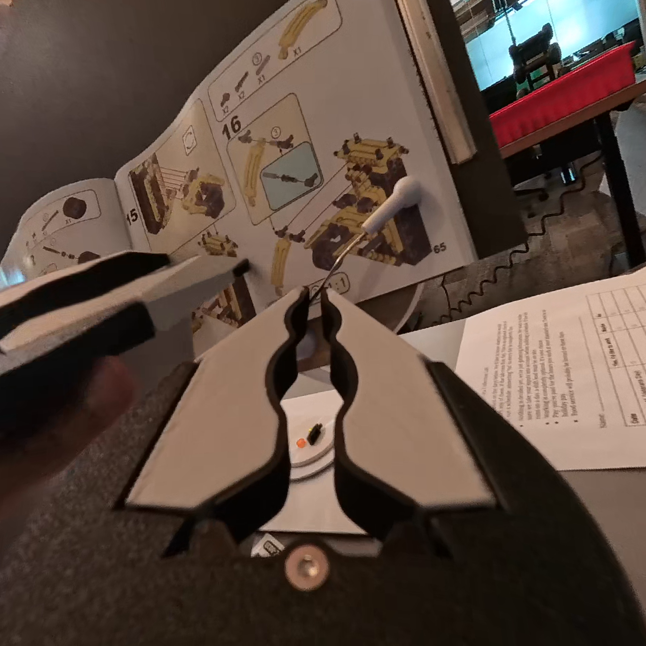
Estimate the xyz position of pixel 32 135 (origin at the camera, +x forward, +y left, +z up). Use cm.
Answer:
(24.8, 19.1, 12.3)

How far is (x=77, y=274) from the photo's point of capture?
17.6 cm

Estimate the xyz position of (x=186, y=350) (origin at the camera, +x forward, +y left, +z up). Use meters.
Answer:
(0.163, 0.059, -0.012)

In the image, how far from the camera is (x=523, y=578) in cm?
5.5

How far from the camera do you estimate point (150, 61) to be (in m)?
0.193

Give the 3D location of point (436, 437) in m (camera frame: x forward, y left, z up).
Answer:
(0.076, -0.023, -0.023)

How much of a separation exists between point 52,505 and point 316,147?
5.94 inches

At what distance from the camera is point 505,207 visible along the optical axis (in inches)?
5.46

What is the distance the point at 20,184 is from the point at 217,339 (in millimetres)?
202

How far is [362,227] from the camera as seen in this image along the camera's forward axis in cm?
15.8

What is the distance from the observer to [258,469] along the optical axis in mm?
69

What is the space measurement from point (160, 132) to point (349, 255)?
0.397ft

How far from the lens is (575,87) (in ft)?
3.728

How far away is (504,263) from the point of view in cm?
243.6

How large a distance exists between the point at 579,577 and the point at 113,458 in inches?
3.11

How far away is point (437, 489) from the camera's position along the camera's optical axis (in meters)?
0.067

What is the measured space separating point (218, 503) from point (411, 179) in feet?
0.423

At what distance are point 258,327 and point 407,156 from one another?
92 mm
